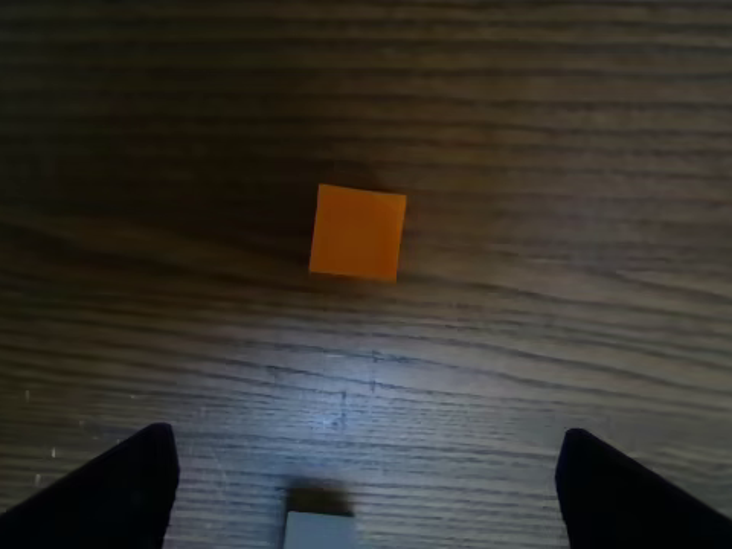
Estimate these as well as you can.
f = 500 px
Quick one: lateral offset from the jaws to the cube at (359, 231), in cm?
left 0.5 centimetres

What is the distance between the camera and the cube at (359, 231), in cm?
about 14.7 centimetres

wrist view, fingers at the cube at (359, 231), up or down?
up

